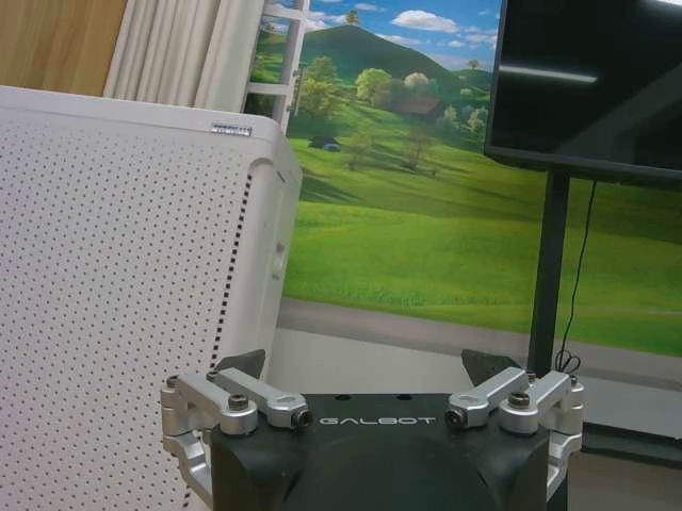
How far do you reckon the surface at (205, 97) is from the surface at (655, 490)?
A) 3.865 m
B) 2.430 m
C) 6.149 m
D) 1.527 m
D) 1.527 m

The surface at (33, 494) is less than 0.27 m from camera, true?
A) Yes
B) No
B) No

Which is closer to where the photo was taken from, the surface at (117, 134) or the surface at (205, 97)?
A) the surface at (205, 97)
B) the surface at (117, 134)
B) the surface at (117, 134)

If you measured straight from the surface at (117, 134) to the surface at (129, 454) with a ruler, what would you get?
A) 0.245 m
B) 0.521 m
B) 0.521 m

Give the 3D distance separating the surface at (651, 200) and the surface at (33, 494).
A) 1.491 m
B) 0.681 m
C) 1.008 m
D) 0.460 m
A) 1.491 m

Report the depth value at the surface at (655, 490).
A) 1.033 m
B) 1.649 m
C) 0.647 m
A) 1.033 m

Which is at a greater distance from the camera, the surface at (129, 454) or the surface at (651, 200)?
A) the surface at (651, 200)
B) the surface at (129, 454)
A) the surface at (651, 200)

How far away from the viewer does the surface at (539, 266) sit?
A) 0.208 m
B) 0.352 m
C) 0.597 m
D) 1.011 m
D) 1.011 m

